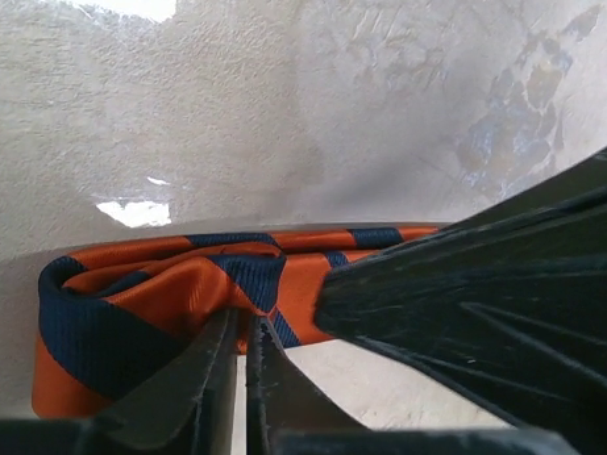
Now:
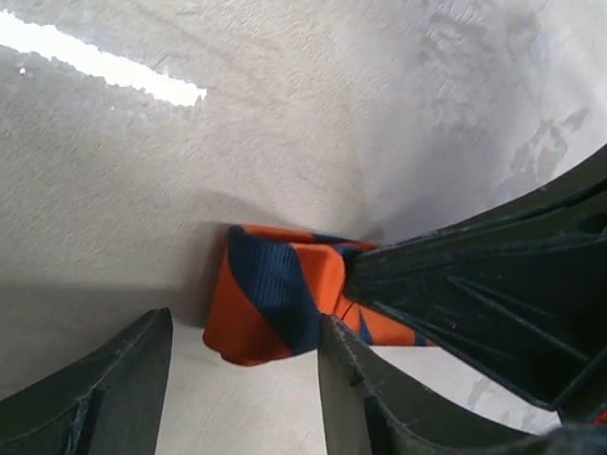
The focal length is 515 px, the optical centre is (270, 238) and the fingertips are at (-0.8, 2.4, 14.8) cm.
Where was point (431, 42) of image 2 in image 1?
out of view
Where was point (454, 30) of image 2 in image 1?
out of view
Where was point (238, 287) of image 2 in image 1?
[55, 360]
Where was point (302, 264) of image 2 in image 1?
[141, 313]
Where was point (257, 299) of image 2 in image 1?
[74, 369]
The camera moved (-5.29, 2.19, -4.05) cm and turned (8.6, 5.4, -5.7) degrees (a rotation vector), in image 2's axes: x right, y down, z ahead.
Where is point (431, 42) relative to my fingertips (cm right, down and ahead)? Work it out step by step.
Same point in image 1: out of view, so can't triangulate
Depth by eye ~ 19.9 cm
Right of the camera = (x - centre x) * depth / focal length = (431 - 270) * 19.9 / 515 = 6.2 cm
Down from the camera = (y - centre y) * depth / focal length = (42 - 238) * 19.9 / 515 = -7.6 cm
Offset = (right, down, depth) - fingertips = (6.2, -7.6, 19.9) - (-0.8, 2.4, 14.8) = (7.0, -10.0, 5.1) cm
Would closing now pinch that exact spot? no
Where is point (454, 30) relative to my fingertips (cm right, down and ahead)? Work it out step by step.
Same point in image 1: out of view, so can't triangulate
Depth by eye ~ 20.6 cm
Right of the camera = (x - centre x) * depth / focal length = (454 - 270) * 20.6 / 515 = 7.4 cm
Down from the camera = (y - centre y) * depth / focal length = (30 - 238) * 20.6 / 515 = -8.3 cm
Offset = (right, down, depth) - fingertips = (7.4, -8.3, 20.6) - (-0.8, 2.4, 14.8) = (8.2, -10.7, 5.8) cm
Would closing now pinch that exact spot? no
